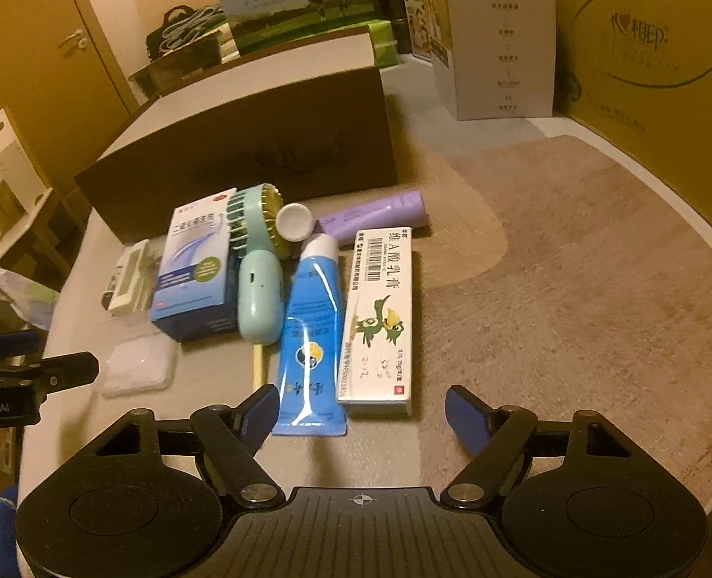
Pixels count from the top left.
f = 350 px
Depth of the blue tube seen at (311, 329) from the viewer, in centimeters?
roughly 22.5 centimeters

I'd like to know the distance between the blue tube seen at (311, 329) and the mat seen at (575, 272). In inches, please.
roughly 7.6 inches

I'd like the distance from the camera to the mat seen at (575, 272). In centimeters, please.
roughly 22.1 centimeters

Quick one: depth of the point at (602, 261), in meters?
roughly 0.221 meters

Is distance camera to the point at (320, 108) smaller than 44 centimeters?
yes

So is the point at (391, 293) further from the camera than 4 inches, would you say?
yes

